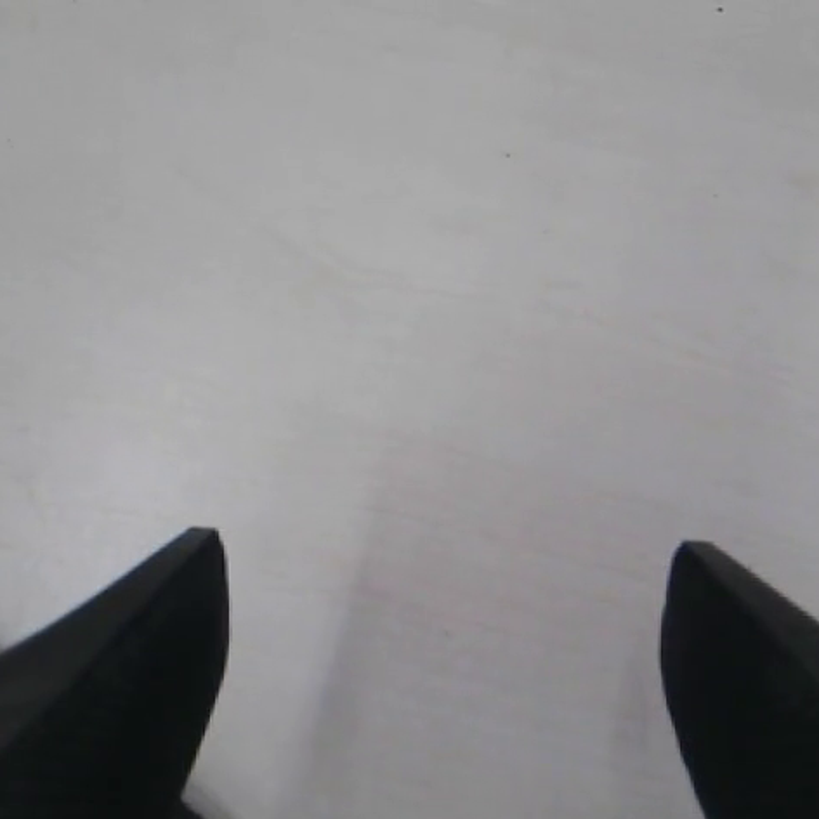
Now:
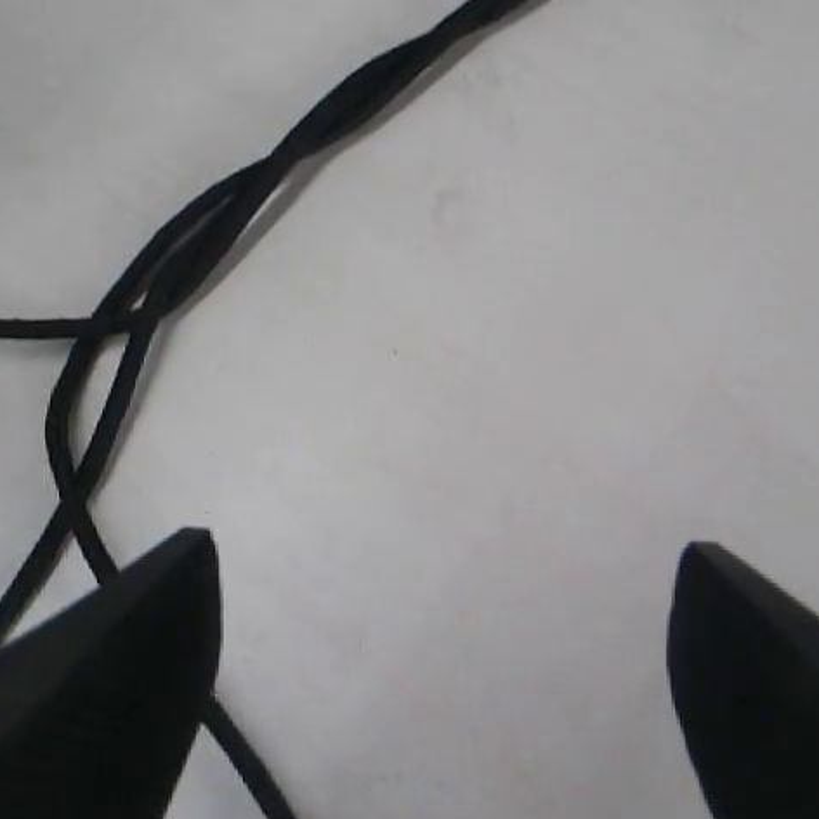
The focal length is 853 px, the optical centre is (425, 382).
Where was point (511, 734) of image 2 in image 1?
hidden
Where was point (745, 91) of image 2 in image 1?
out of view
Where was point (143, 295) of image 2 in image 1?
out of view
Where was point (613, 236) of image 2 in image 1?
[98, 81]
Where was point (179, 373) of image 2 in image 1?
out of view
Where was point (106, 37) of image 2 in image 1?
out of view
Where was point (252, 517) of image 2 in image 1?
out of view
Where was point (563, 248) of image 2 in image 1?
[33, 119]
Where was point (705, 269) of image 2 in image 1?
[231, 86]
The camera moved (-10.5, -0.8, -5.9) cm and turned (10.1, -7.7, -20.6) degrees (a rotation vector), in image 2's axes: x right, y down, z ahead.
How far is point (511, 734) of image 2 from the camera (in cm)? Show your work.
Same point in image 1: hidden, so can't triangulate
Depth by eye: about 25.8 cm
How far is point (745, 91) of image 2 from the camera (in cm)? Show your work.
Same point in image 1: out of view, so can't triangulate
Depth by eye: about 37.0 cm
